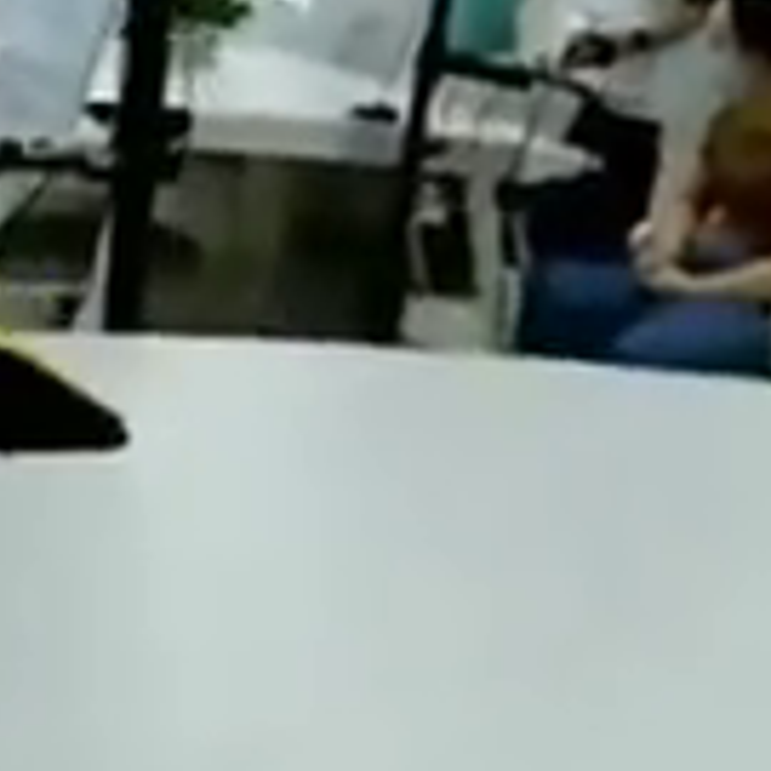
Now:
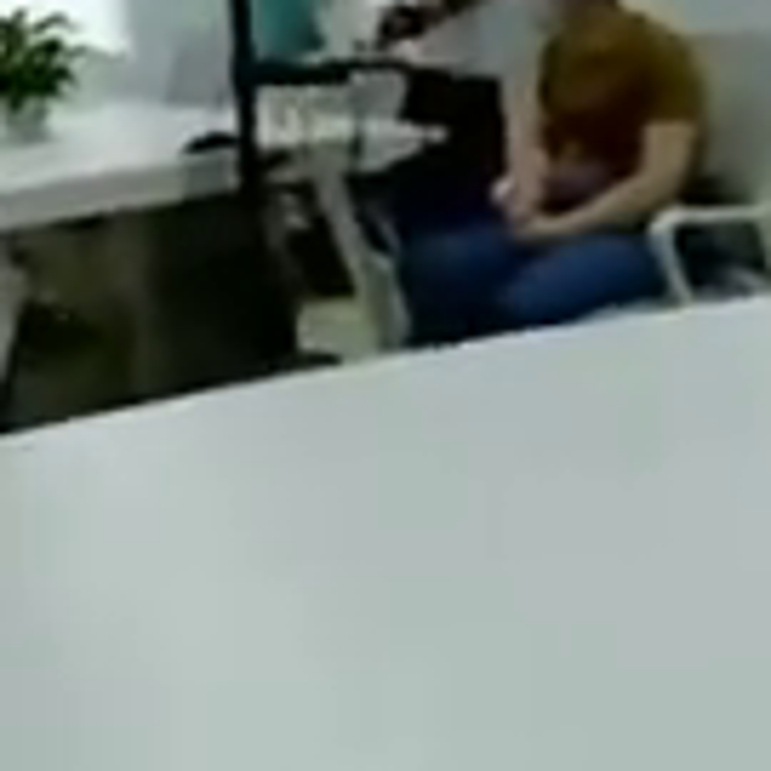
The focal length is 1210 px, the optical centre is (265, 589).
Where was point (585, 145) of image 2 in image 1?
[732, 214]
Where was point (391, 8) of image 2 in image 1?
[583, 33]
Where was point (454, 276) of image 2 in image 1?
[575, 306]
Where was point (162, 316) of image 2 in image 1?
[286, 269]
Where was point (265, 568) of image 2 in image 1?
[407, 523]
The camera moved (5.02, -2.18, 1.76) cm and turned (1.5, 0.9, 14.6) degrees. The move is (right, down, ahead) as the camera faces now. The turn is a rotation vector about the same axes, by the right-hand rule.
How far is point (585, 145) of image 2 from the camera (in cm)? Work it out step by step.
Same point in image 1: (732, 214)
Lens distortion: too large to triangulate
Depth ≈ 201.7 cm
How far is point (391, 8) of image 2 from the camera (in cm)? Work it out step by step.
Same point in image 1: (583, 33)
Lens distortion: too large to triangulate
Depth ≈ 210.4 cm
